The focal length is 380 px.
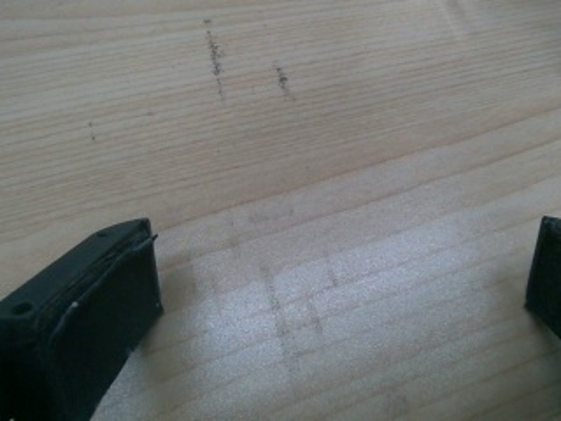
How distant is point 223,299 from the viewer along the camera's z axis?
9.9 cm

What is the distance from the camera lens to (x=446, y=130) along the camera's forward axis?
0.389 ft

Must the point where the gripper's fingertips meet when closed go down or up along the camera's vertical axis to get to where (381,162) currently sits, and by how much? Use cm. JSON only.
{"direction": "up", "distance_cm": 2.2}

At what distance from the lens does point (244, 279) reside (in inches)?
3.96

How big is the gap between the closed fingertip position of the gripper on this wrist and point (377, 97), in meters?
0.050

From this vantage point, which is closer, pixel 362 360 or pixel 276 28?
pixel 362 360

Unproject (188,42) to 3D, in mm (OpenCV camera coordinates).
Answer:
(-33, -61, 140)

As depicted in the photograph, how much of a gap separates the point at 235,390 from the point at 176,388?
0.014 metres

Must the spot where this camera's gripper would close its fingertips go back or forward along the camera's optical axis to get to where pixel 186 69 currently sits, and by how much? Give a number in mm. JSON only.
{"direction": "forward", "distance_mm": 22}

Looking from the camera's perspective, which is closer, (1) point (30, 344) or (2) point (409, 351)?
(1) point (30, 344)

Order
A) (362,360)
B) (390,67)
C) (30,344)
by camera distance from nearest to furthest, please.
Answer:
(30,344), (362,360), (390,67)

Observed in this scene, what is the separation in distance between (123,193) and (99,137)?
0.077 feet

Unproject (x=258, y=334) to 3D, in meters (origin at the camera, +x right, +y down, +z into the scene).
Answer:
(-0.005, 0.030, 0.094)

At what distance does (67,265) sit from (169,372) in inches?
1.59

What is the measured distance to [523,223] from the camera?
0.339ft

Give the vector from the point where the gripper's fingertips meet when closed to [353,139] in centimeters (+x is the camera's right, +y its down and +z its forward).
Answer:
(0.7, -3.0, 0.6)

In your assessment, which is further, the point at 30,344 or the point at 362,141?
the point at 362,141

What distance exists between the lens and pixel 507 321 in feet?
0.301

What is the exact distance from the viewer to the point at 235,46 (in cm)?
13.9

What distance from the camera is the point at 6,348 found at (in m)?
0.053

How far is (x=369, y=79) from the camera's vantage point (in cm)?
12.9

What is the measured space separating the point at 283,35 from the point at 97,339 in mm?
118

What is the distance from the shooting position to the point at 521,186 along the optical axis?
10.9 cm

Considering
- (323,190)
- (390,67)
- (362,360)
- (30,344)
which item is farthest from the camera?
(390,67)

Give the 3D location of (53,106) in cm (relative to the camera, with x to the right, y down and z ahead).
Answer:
(-7.5, -3.5, 13.0)

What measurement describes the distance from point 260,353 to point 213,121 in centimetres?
7.3

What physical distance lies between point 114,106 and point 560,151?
0.472 ft
